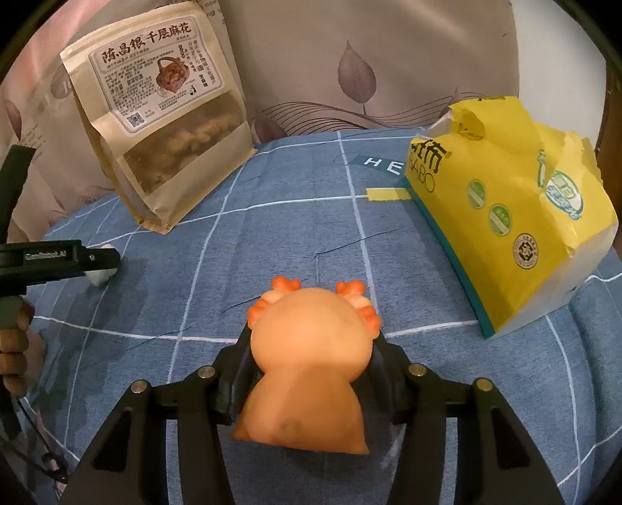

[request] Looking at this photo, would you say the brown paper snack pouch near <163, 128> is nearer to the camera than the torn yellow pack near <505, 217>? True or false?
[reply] false
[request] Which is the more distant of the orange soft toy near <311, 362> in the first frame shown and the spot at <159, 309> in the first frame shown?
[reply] the spot at <159, 309> in the first frame shown
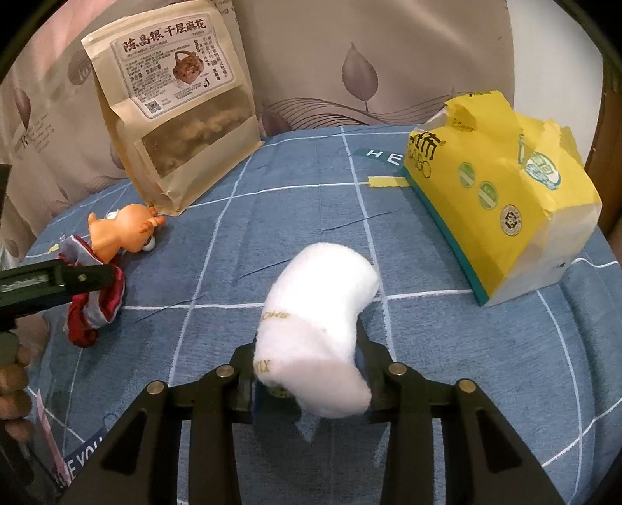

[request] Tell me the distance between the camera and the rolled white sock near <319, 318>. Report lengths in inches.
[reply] ~3.4 in
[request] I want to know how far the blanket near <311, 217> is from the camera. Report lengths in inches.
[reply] ~7.3 in
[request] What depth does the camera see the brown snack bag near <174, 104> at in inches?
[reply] ~6.9 in
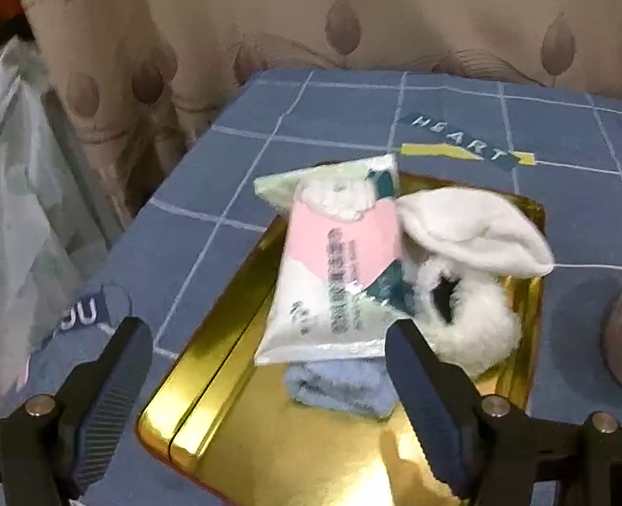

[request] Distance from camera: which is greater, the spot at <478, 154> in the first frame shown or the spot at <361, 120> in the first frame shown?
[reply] the spot at <361, 120> in the first frame shown
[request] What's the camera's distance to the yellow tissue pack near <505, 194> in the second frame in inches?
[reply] ~3.4 in
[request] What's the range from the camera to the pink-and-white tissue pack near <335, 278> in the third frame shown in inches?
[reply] ~8.3 in
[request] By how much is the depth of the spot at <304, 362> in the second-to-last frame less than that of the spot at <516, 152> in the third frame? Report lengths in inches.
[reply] 11.3 in
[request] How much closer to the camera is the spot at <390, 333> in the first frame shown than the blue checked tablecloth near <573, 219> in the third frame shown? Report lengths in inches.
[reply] 6.9 in
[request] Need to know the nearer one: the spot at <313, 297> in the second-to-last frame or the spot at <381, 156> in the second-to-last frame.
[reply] the spot at <313, 297> in the second-to-last frame
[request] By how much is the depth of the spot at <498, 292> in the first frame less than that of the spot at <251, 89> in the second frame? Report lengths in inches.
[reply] 6.3 in
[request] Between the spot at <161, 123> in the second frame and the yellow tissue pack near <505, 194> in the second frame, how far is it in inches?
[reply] ~10.7 in
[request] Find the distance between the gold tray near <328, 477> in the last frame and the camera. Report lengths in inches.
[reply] ~7.9 in
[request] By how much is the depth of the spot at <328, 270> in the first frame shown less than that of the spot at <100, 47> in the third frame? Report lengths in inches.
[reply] 12.7 in
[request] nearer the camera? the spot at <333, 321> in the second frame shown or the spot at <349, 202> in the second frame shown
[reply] the spot at <333, 321> in the second frame shown
